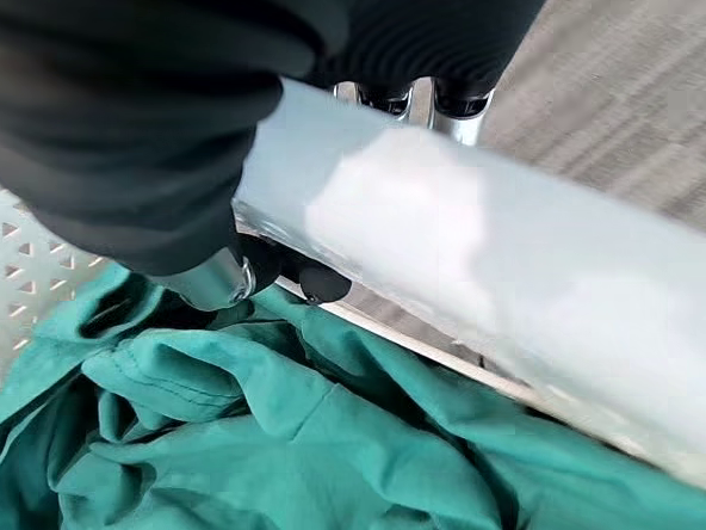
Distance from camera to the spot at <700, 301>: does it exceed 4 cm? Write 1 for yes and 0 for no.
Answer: 1
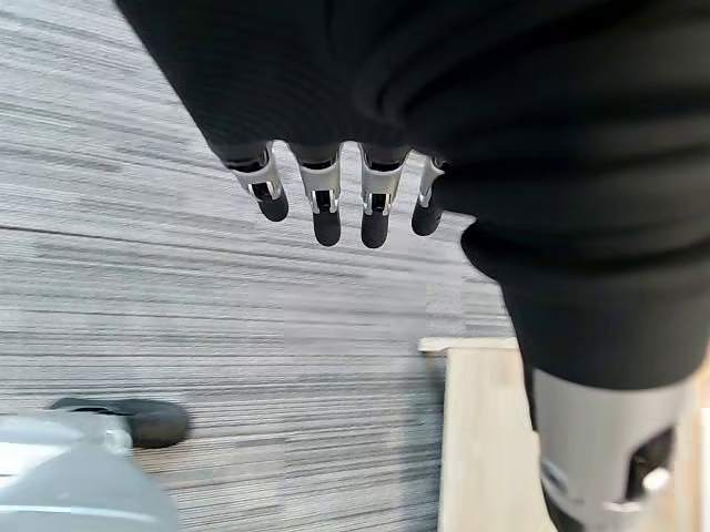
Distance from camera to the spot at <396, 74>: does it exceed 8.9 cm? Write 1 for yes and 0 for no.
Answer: 0
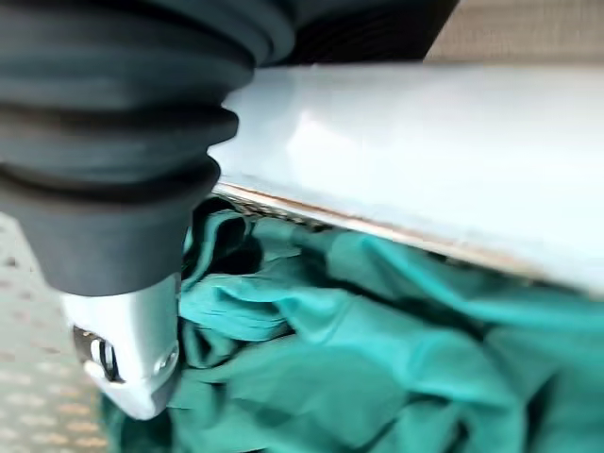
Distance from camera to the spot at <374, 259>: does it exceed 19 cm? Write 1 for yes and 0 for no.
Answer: 0
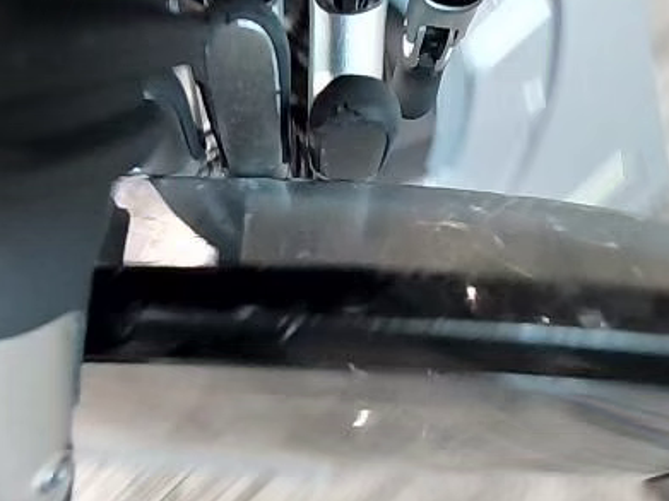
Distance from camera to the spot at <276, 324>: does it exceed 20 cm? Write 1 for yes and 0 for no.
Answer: 0
